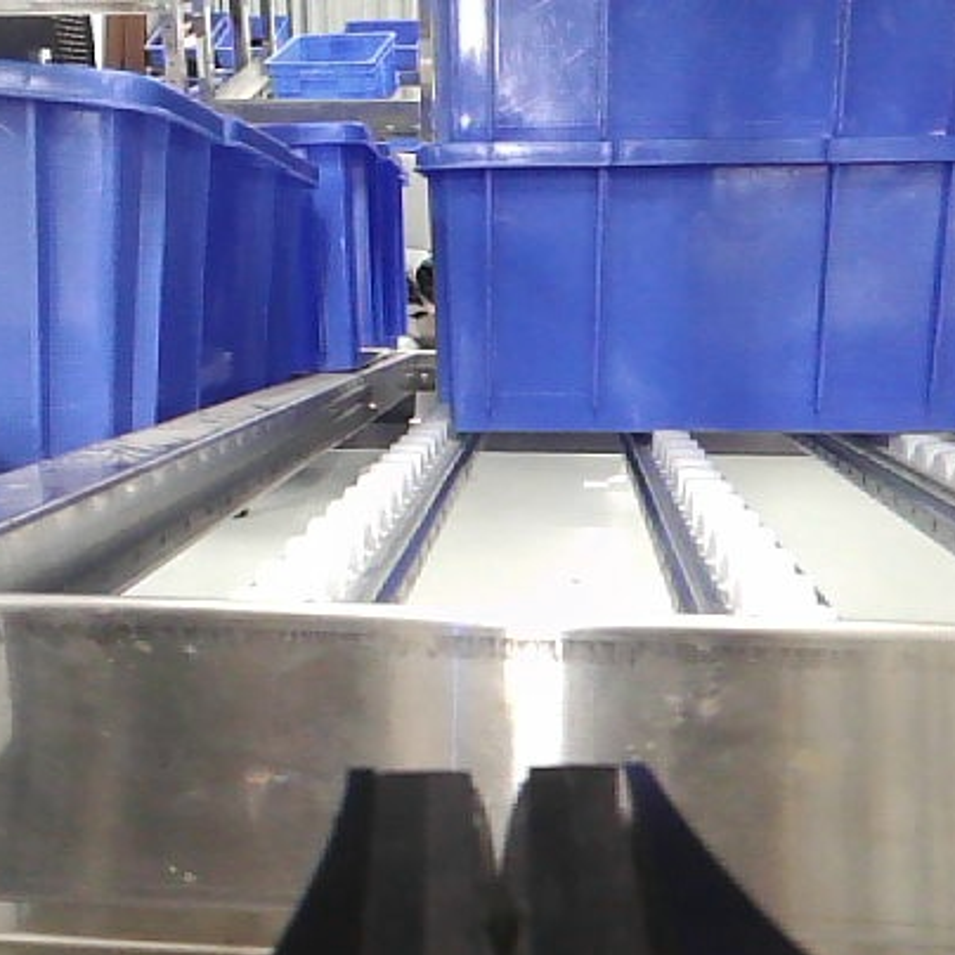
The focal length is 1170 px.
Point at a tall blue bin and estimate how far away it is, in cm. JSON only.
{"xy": [634, 284], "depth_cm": 70.5}
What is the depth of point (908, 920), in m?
0.23
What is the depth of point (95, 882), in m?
0.24
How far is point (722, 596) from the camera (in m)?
0.42
